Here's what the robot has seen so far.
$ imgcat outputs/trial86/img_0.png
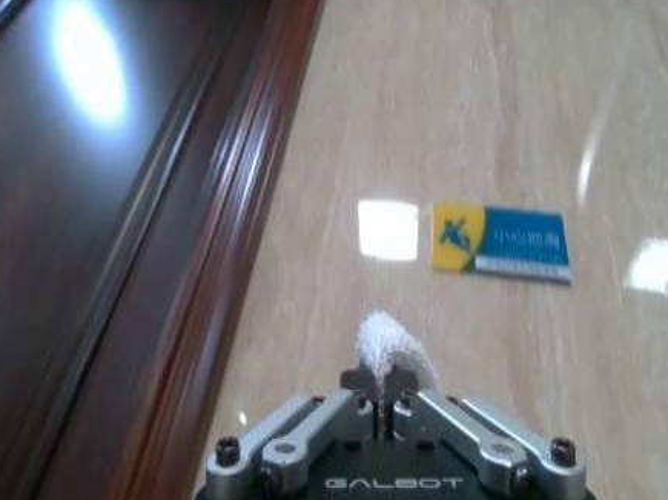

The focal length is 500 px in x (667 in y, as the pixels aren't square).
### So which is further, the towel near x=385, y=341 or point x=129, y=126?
Point x=129, y=126

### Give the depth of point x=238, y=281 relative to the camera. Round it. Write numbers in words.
Forty-two centimetres

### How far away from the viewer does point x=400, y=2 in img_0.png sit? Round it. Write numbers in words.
Sixty-six centimetres

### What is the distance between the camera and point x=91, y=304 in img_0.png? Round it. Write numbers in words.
Fifty-six centimetres

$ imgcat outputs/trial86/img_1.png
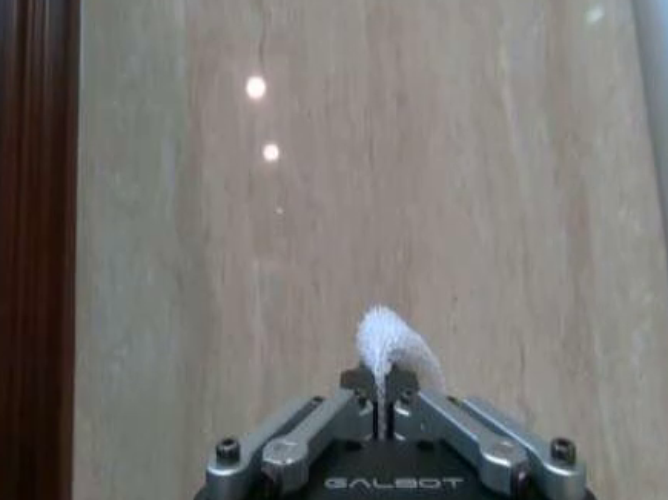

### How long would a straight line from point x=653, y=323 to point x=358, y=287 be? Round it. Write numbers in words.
Twenty-five centimetres

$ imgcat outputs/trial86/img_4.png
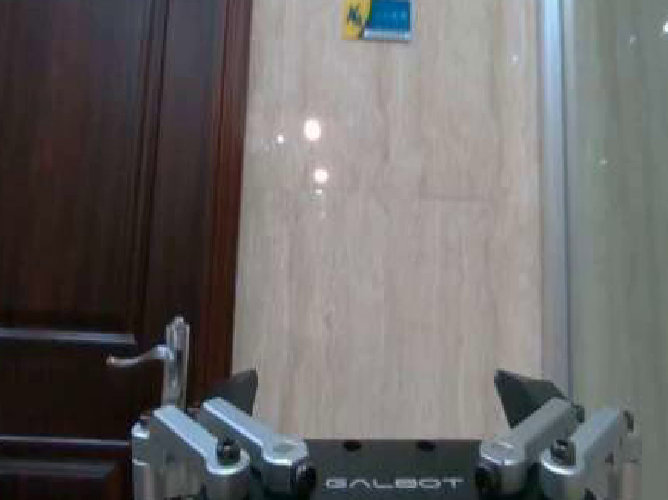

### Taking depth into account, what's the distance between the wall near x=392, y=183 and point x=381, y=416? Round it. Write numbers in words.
Twenty-eight centimetres

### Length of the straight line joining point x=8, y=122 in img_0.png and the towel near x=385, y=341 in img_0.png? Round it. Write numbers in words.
Seventy-five centimetres

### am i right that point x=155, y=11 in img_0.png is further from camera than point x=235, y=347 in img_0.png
Yes

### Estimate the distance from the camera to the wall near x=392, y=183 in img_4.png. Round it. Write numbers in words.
Eighty-two centimetres

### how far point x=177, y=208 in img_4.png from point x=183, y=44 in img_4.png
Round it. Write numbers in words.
Twenty-four centimetres

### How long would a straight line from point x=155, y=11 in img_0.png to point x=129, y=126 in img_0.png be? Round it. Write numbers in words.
Twenty-five centimetres

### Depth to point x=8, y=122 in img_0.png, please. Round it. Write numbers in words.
Seventy-four centimetres

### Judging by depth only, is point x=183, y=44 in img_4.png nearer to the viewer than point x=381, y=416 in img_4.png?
No

